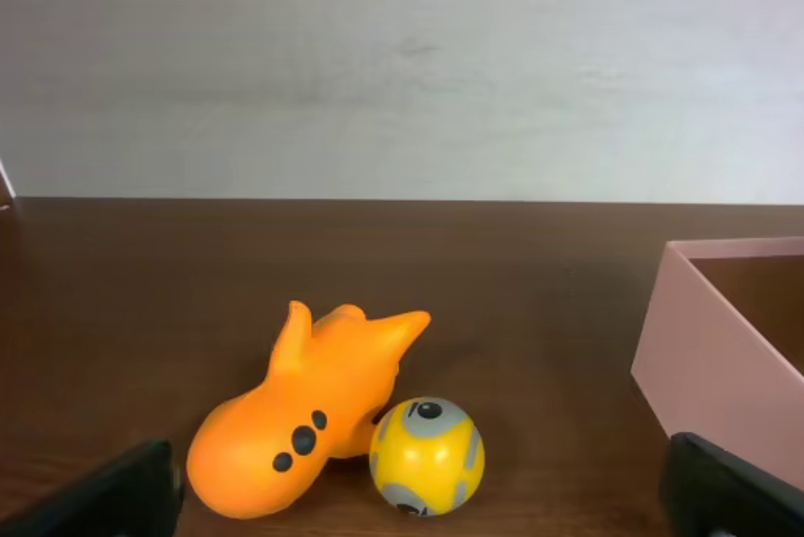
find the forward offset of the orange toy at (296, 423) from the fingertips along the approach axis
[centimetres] 12
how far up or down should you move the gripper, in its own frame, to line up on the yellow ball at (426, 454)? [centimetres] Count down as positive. 10
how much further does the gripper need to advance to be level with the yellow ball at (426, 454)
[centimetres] 10
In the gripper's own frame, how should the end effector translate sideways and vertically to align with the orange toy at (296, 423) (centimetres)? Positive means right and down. [-6, 10]
